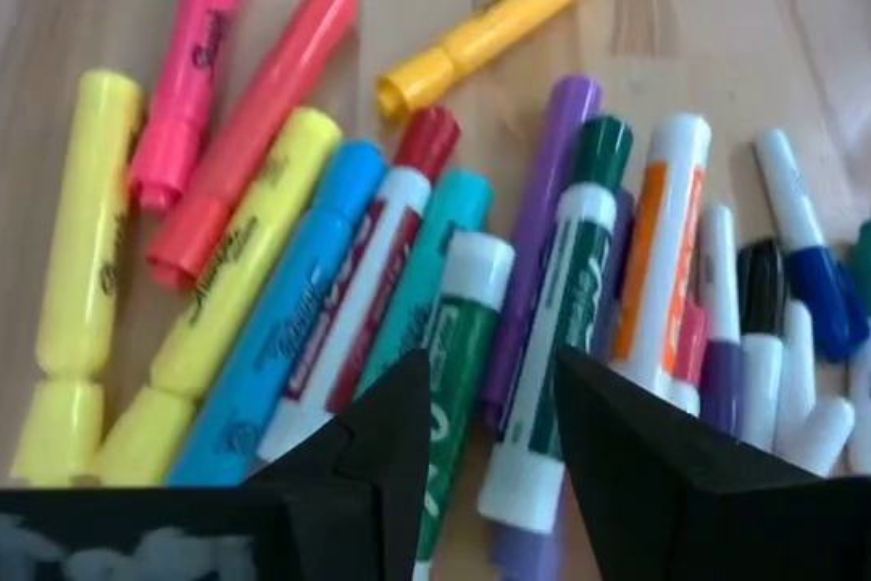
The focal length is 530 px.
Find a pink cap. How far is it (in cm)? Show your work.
Pixel: (692, 320)
Opposite edges: (685, 382), (698, 305)
Span in the image = sqrt((698 - 685)^2 + (382 - 305)^2) = 78 px
True span: about 2.4 cm
Distance = focal length * true span / span in the image = 530 * 2.4 / 78 = 16.3 cm
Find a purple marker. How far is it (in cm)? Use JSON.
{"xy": [575, 99], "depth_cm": 18.1}
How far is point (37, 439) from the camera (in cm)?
13.8
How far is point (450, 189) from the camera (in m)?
0.166
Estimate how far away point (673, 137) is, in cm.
16.8
